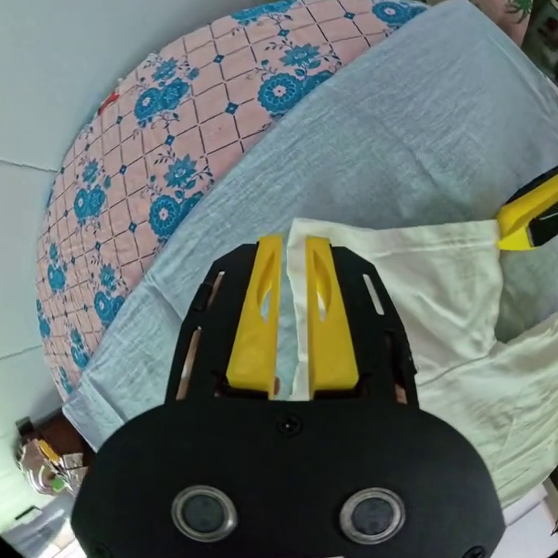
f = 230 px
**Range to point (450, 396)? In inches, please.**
roughly 8.9 in

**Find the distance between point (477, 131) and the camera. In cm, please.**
roughly 17.0 cm

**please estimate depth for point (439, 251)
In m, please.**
roughly 0.198 m

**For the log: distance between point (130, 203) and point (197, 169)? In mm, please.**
roughly 126 mm

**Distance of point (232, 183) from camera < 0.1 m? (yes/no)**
no

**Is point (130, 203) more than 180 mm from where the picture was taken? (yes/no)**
yes

